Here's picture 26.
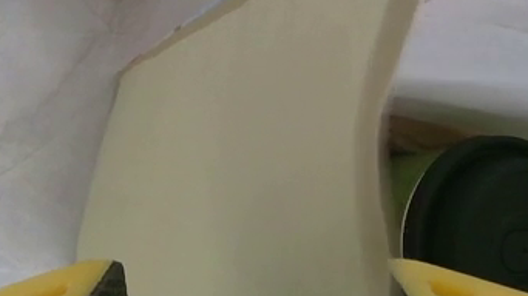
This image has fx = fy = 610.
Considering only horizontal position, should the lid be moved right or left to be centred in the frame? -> left
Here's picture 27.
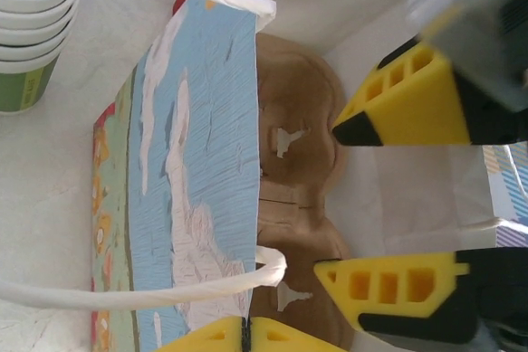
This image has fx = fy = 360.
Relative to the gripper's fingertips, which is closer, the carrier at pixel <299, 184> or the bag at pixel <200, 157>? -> the bag
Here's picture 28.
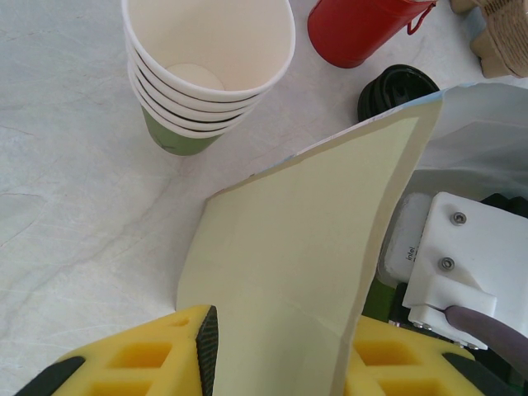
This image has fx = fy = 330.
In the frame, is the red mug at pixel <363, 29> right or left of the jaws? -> right
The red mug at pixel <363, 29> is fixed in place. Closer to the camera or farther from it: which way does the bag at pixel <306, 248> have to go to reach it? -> farther
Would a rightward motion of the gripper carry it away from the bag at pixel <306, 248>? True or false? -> false
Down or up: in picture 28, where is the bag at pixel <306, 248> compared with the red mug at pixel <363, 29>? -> down
